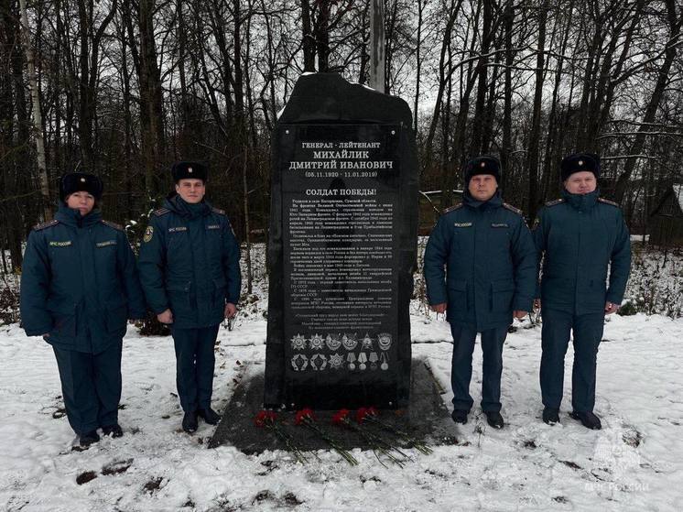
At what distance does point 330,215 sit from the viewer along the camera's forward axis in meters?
3.49

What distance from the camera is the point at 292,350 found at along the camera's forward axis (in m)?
3.65

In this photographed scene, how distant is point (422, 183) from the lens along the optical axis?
530 inches

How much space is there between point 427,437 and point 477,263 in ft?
4.45

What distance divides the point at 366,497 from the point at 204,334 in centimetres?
172

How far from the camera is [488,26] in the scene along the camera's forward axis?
12.2m

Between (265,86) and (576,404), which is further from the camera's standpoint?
(265,86)

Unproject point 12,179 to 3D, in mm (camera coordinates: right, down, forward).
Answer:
(-9470, -2213, 12562)

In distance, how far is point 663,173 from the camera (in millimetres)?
12586

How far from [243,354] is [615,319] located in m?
5.66

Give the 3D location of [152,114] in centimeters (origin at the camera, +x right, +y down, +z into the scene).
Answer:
(-357, -266, 824)

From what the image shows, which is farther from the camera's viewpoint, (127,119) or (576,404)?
(127,119)

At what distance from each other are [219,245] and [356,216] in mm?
1100

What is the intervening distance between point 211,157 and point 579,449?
30.9 ft

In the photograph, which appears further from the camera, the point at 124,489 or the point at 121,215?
the point at 121,215

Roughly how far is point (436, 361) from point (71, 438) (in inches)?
140

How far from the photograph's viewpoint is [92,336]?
3.11 metres

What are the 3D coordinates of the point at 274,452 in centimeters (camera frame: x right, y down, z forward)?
(-48, 138, 308)

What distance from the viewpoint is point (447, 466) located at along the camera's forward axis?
2.92m

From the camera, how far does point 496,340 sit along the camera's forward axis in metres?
3.45

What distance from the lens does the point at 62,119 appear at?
1538cm

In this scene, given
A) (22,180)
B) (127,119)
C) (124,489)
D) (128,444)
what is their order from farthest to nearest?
(22,180), (127,119), (128,444), (124,489)

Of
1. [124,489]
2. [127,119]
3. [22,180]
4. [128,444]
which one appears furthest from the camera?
[22,180]
